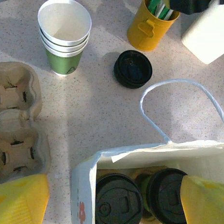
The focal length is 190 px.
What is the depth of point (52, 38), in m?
0.299
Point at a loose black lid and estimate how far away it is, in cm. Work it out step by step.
Pixel: (133, 69)
Edges: (118, 56), (146, 83)
Size in pixels = √((146 − 118)² + (83 − 56)²) = 39 px
Physical size ≈ 8.9 cm
Distance = focal length × physical size / size in pixels = 190 × 8.9 / 39 = 43.4 cm
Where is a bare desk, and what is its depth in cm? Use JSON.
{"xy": [97, 111], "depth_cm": 43.1}
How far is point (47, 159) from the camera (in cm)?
30.2
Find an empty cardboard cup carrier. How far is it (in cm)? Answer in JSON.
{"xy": [7, 123], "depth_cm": 30.1}
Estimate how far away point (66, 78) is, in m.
0.435
